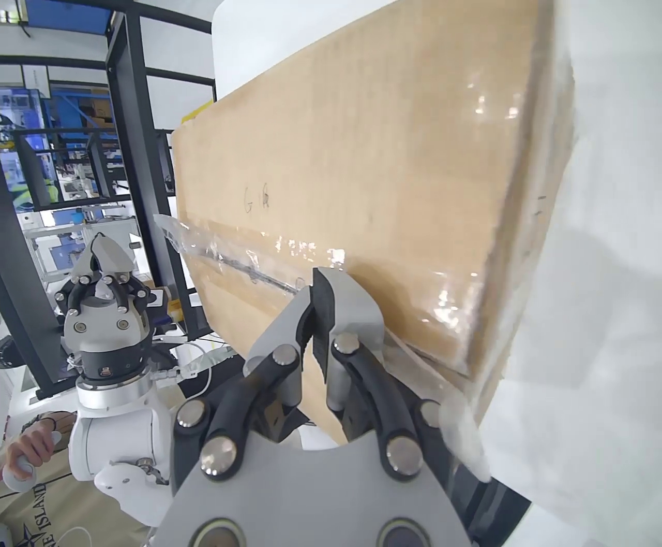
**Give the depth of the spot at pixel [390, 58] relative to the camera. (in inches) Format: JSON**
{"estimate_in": 3.5}

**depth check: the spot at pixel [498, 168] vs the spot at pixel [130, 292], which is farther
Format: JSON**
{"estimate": "spot at pixel [130, 292]"}

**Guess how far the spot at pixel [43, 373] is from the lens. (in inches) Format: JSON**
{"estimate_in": 19.1}

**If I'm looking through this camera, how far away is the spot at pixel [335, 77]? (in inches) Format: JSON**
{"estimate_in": 4.3}

